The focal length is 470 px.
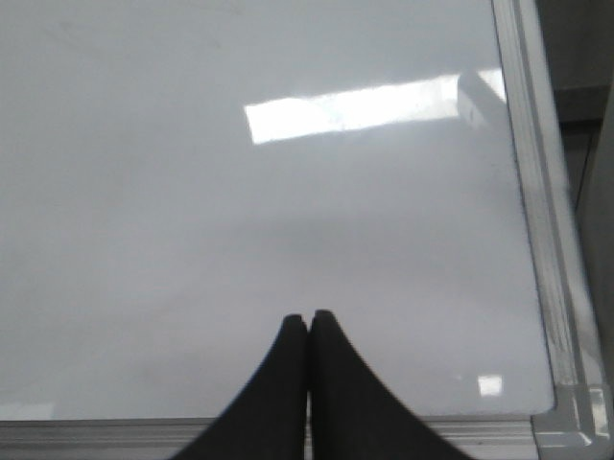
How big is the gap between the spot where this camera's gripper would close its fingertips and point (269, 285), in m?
0.11

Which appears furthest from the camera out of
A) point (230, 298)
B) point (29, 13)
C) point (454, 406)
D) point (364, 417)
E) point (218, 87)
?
point (29, 13)

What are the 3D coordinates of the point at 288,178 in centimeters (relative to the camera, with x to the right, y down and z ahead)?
(-1.1, -2.1, 23.4)

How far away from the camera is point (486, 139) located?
22.6 centimetres

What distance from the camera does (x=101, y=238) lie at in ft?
0.78

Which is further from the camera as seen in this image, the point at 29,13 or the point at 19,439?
the point at 29,13

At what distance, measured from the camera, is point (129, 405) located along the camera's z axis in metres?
0.22

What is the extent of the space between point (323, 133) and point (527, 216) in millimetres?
103

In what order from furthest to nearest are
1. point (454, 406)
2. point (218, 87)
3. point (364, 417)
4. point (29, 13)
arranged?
point (29, 13), point (218, 87), point (454, 406), point (364, 417)

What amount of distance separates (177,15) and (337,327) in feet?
0.74

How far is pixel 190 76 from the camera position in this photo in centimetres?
25.3

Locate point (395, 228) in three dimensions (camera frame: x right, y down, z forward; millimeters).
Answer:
(40, 4, 221)

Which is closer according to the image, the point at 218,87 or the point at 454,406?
the point at 454,406

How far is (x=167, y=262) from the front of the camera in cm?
23.1

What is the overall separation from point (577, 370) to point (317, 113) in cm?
16.4

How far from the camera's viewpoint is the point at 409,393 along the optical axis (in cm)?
20.2

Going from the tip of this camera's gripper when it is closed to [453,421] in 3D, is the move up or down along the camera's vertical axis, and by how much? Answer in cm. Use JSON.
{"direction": "down", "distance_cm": 5.2}

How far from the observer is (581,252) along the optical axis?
0.20 meters

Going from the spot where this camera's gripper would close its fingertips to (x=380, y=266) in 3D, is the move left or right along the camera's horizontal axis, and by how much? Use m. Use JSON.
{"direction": "right", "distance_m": 0.032}

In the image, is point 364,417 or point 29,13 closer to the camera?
point 364,417

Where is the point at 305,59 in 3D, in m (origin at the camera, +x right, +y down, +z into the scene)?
(-0.003, -0.084, 0.247)

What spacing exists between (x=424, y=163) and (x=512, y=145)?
4.2 centimetres

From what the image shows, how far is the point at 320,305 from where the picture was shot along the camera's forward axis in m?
0.22

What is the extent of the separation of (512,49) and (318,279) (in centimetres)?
15.0

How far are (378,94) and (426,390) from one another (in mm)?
142

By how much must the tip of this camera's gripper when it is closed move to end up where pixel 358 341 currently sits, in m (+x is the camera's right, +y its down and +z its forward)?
(0.021, 0.023, 0.093)

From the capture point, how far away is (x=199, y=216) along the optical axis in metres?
0.23
